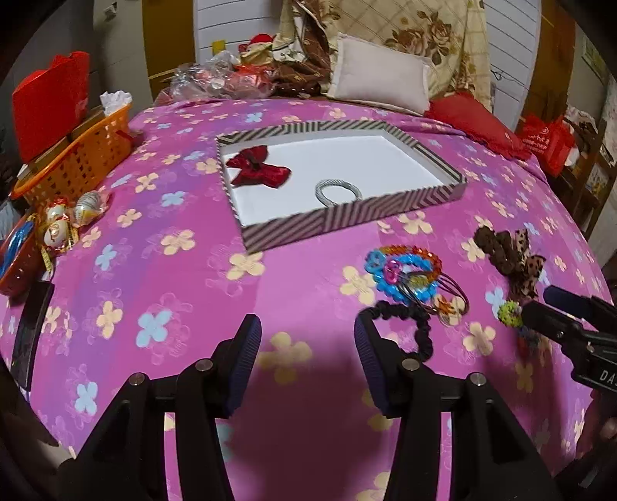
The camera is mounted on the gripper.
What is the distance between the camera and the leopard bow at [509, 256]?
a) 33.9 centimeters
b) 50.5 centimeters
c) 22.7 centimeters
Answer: c
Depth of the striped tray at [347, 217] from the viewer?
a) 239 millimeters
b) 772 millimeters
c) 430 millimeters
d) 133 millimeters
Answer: a
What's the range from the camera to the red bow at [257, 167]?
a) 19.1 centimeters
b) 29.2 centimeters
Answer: b
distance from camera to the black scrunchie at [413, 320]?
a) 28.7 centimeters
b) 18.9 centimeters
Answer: b
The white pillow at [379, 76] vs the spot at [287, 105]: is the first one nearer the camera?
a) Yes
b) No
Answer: b
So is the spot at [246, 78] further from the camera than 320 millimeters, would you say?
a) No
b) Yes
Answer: b
